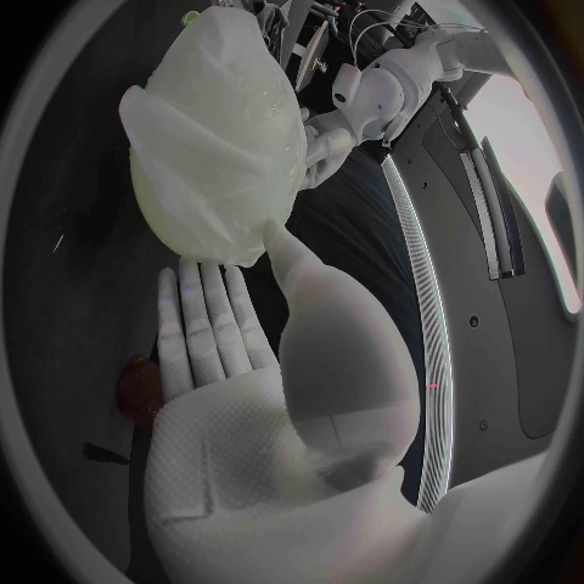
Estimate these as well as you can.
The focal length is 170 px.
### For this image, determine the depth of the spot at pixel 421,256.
~51.5 inches

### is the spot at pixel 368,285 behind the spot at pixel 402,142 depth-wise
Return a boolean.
False

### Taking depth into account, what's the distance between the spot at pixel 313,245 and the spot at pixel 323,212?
~10.2 inches

